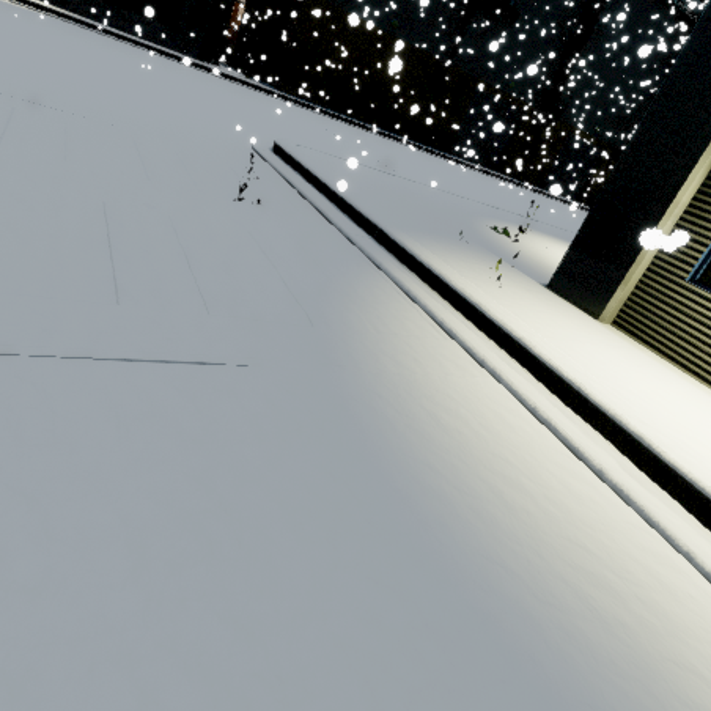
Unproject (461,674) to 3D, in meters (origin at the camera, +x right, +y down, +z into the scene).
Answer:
(0.38, 1.13, 1.93)

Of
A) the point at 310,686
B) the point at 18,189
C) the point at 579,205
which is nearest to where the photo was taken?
the point at 310,686

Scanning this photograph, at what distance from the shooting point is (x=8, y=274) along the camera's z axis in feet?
9.68

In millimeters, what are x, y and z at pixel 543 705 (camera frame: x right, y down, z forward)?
(677, 1253, 1961)

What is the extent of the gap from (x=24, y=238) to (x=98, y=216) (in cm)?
84

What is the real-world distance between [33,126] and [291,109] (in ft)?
59.5

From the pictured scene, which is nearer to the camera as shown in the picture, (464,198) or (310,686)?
(310,686)

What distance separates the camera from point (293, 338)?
3.60 m

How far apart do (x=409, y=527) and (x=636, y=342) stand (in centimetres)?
500

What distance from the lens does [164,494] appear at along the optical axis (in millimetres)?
2092

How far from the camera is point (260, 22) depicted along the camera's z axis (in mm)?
30686

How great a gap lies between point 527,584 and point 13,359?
104 inches

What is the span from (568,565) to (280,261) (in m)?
3.39

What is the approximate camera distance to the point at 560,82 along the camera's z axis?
34.3 metres

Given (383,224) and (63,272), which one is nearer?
(63,272)

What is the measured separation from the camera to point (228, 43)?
38.0m

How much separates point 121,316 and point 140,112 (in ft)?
24.3

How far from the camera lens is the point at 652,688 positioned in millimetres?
2220

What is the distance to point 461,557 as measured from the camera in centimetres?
242

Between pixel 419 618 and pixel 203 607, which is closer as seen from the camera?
pixel 203 607

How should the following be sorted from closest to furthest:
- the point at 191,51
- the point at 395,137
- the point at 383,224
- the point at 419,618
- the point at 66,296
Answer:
1. the point at 419,618
2. the point at 66,296
3. the point at 383,224
4. the point at 191,51
5. the point at 395,137

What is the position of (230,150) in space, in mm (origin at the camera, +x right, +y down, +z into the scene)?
(-2233, -3673, 8617)

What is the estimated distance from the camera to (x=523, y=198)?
82.9ft
